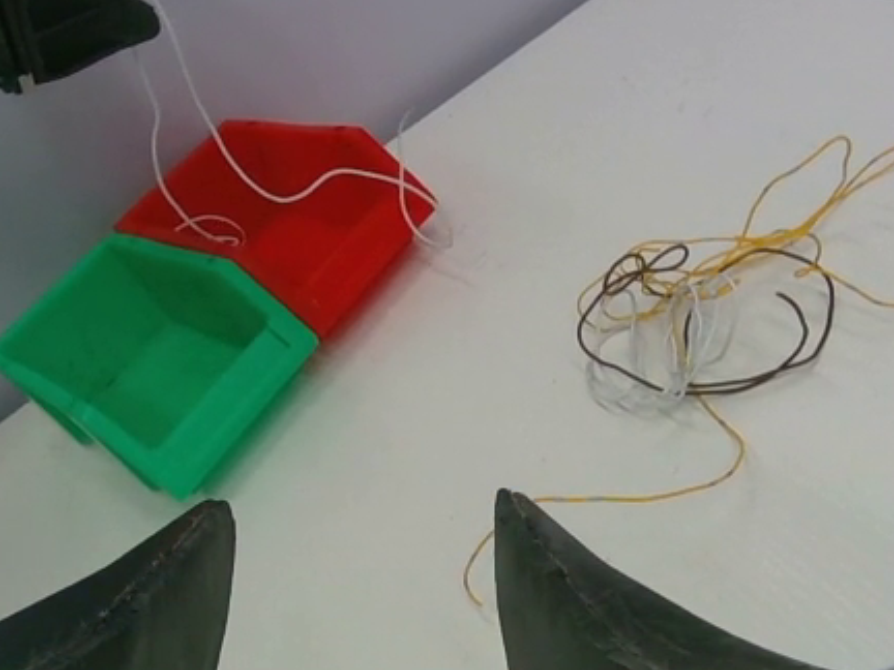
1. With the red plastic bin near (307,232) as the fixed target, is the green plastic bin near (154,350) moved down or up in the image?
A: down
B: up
B
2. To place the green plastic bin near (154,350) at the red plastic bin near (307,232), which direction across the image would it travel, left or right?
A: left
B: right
B
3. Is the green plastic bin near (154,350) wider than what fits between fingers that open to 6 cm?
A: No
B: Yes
B
